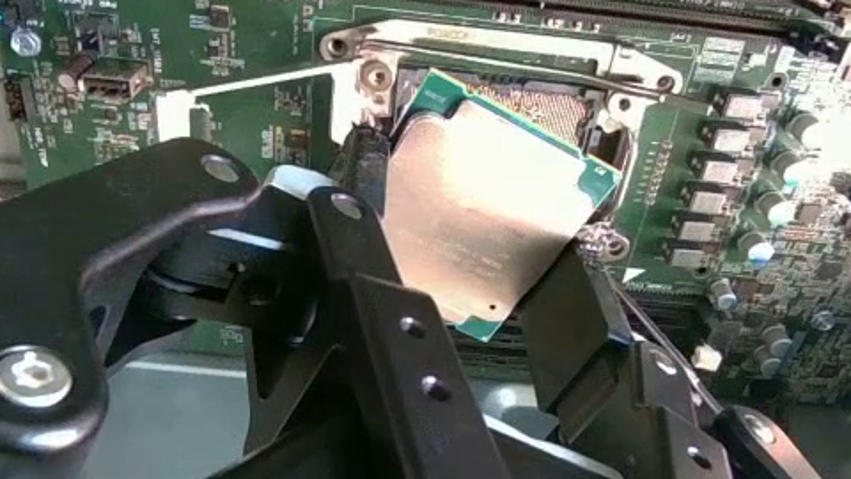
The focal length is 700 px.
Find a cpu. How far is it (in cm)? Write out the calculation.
Pixel: (486, 215)
Edges: (387, 164), (555, 259)
Span in the image = √((555 − 387)² + (259 − 164)²) = 193 px
Physical span ≈ 4.2 cm
Depth = focal length × physical span / span in the image = 700 × 4.2 / 193 = 15.2 cm
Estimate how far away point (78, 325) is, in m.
0.068
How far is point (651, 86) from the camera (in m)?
0.200
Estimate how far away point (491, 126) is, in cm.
13.6
